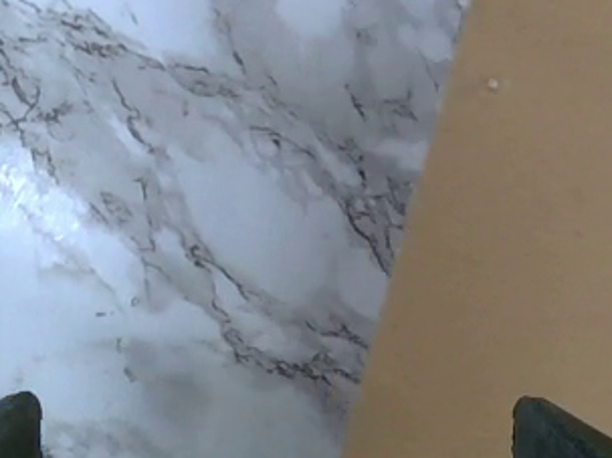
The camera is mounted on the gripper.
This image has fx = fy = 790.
Seen from the camera, of the surface at (35, 390) and the surface at (366, 101) the further one is the surface at (366, 101).
The surface at (344, 35) appears at a camera distance of 0.339 meters.
The surface at (126, 263) and the surface at (366, 101) sit about 0.122 meters from each other.
Looking through the camera, the surface at (243, 442) is about 0.320 meters away.
The Euclidean distance from the surface at (243, 442) to the surface at (344, 35) measures 0.174 meters.
